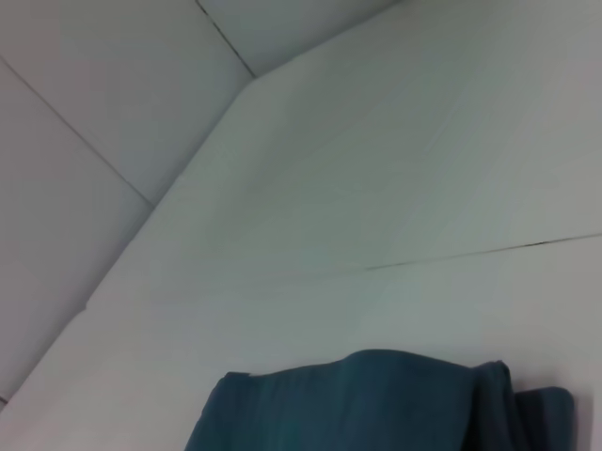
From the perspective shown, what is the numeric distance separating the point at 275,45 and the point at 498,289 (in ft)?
2.800

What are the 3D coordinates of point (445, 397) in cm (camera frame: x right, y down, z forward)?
(8.4, 10.3, 34.5)

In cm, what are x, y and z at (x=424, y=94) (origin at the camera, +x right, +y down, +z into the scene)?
(13.7, -15.4, 66.1)

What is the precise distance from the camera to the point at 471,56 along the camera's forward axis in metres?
0.653

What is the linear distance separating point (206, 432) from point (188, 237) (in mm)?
384

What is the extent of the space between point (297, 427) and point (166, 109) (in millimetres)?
780

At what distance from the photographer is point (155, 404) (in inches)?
21.90

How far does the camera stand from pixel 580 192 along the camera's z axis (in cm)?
40.6

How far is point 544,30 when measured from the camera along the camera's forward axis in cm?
59.5

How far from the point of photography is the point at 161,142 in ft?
3.413

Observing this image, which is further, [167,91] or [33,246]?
[167,91]

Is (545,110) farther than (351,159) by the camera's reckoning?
No

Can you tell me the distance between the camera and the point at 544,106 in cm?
50.2

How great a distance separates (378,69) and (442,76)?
0.512 ft

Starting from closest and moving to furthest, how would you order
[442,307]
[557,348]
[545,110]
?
[557,348], [442,307], [545,110]

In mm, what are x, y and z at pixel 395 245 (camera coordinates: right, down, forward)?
(77, 16, 493)

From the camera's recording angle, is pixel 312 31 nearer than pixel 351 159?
No

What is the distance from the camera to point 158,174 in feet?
3.378

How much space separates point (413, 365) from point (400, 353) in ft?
0.053

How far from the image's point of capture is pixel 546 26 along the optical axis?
1.955 ft

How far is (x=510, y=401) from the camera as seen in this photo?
31.1cm

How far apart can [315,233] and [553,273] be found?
27.0 cm

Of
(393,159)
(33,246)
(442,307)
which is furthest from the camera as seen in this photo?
(33,246)
